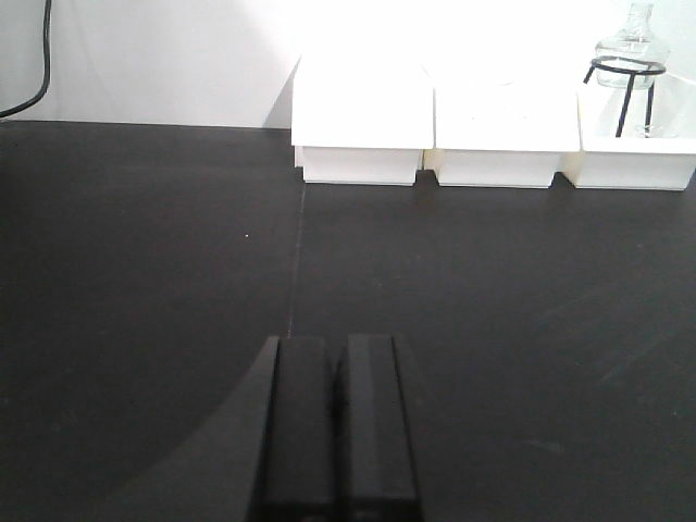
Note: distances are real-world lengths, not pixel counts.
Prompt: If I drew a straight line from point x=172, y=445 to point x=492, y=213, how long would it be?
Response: 39.1 cm

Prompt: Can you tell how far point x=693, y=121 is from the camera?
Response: 63.2 cm

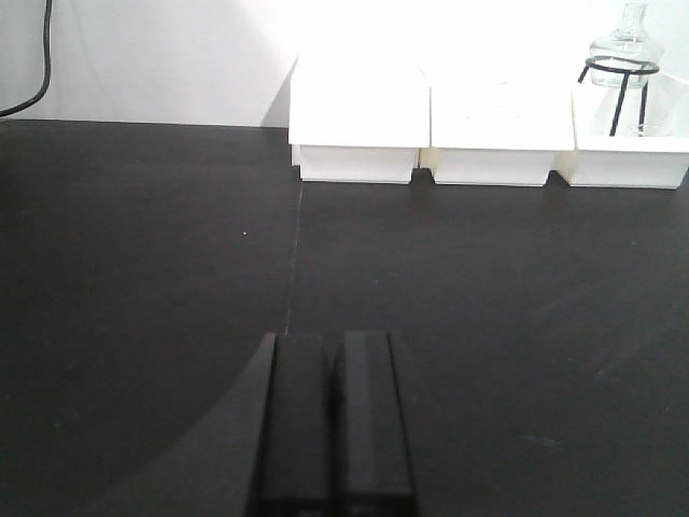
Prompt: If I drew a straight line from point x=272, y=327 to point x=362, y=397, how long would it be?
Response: 29.6 cm

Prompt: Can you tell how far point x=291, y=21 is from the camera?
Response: 72.3 cm

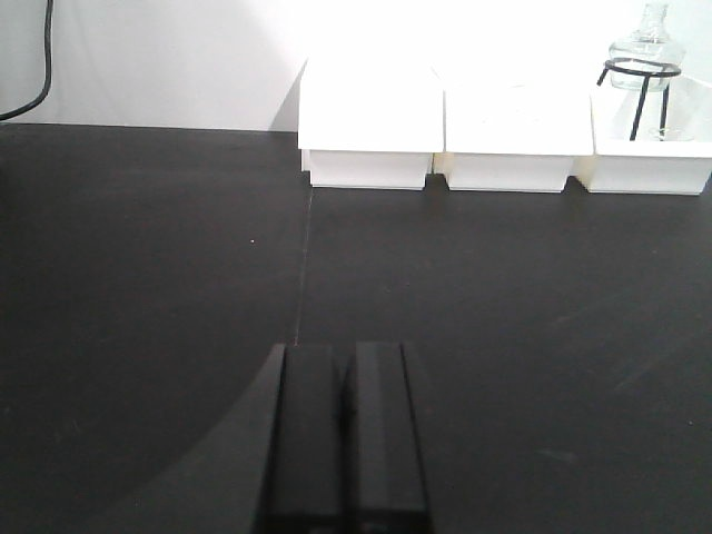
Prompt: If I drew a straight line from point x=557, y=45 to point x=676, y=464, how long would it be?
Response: 60.3 cm

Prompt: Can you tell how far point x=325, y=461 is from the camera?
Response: 8.1 cm

